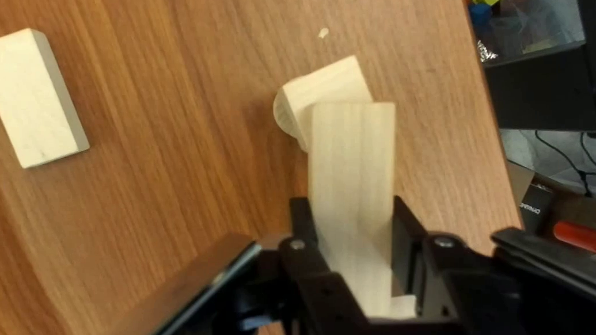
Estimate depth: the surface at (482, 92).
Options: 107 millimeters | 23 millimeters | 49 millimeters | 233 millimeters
233 millimeters
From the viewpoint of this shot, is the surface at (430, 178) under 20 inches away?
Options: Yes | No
Yes
